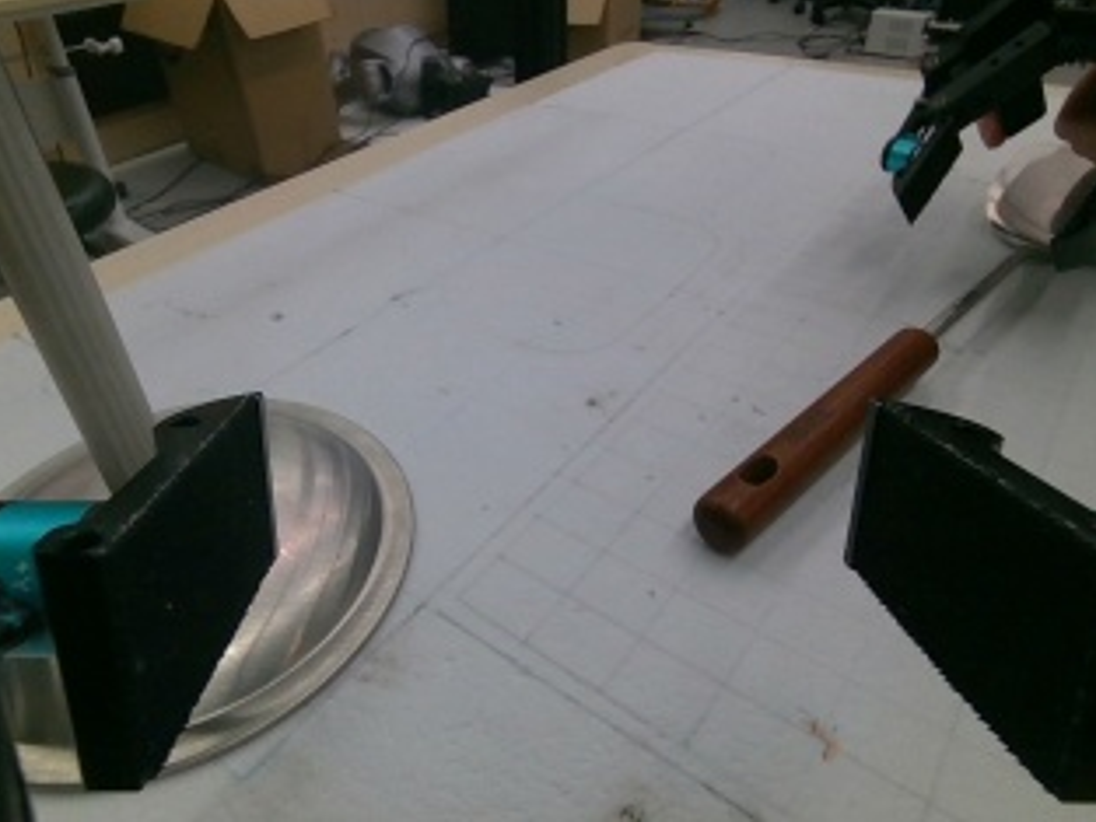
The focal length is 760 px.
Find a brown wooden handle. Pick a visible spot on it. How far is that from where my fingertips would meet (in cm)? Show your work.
Where the fingertips would meet: pixel (552, 452), depth ≈ 11.4 cm
Brown wooden handle: pixel (747, 498), depth ≈ 21.9 cm
Forward = object depth - fingertip depth = 21.9 - 11.4 = 10.5 cm
Right of the fingertips ≈ 6.5 cm
Down from the fingertips ≈ 2.0 cm
Total distance = √(forward² + right² + down²) = √(10.5² + 6.5² + 2.0²) = 12.5 cm
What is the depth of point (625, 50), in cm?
70.7
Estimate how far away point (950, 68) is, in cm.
33.9
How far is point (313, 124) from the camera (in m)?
2.288
